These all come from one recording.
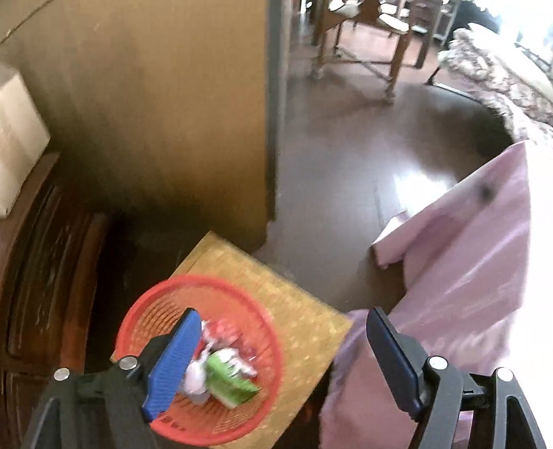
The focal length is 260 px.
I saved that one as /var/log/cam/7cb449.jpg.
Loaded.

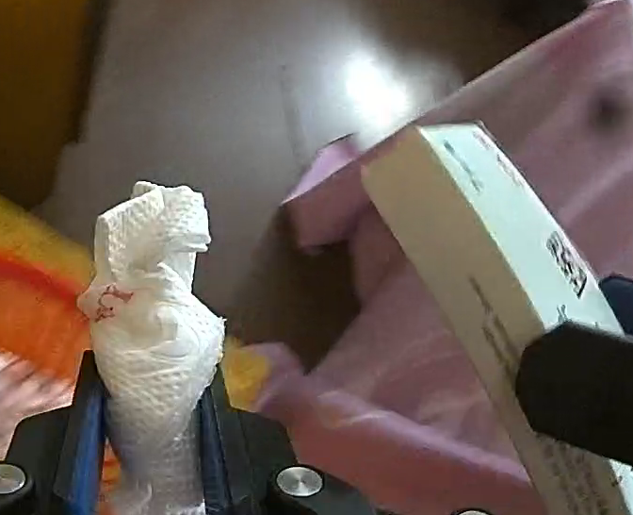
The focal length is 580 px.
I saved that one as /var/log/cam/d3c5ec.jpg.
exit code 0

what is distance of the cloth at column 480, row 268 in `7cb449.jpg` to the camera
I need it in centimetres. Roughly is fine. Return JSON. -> {"estimate_cm": 25}
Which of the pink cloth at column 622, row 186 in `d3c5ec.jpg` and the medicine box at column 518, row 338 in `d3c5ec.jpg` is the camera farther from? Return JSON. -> {"estimate": "pink cloth"}
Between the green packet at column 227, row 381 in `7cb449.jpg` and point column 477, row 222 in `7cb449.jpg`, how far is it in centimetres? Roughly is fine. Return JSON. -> {"estimate_cm": 49}
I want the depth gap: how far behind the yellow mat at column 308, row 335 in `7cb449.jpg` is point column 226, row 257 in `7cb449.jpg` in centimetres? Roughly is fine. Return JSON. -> {"estimate_cm": 8}
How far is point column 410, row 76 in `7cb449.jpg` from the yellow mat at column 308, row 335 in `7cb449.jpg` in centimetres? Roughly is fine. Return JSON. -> {"estimate_cm": 179}
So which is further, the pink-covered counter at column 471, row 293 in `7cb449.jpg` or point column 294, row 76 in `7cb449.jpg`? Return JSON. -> {"estimate": "point column 294, row 76 in `7cb449.jpg`"}
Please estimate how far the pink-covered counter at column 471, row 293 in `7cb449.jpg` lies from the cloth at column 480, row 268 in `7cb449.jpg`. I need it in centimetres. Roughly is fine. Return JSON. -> {"estimate_cm": 4}
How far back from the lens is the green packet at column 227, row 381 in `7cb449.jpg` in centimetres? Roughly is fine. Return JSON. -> {"estimate_cm": 31}
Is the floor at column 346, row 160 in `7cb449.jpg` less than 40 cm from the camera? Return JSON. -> {"estimate": false}
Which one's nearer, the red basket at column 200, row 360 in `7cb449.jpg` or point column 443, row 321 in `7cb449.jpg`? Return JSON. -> {"estimate": "point column 443, row 321 in `7cb449.jpg`"}
